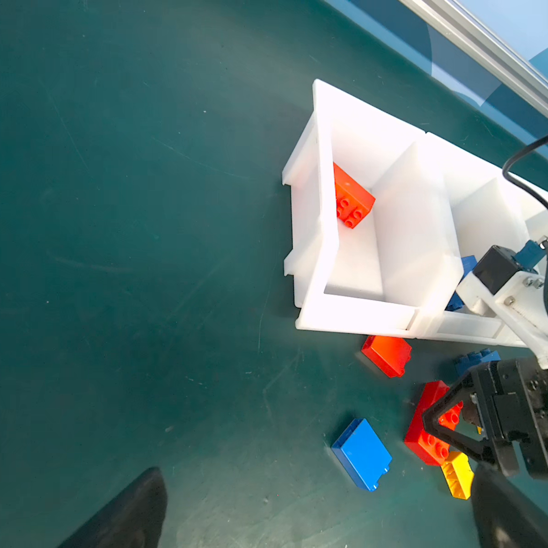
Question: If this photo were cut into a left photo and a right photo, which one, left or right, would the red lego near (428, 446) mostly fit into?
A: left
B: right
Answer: B

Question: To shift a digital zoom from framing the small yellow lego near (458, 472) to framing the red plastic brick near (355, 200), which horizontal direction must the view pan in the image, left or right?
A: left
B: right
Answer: A

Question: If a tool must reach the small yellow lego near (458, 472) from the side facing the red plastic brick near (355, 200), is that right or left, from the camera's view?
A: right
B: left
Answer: B

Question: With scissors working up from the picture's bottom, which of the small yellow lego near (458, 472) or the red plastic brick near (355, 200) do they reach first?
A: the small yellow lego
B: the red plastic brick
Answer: A

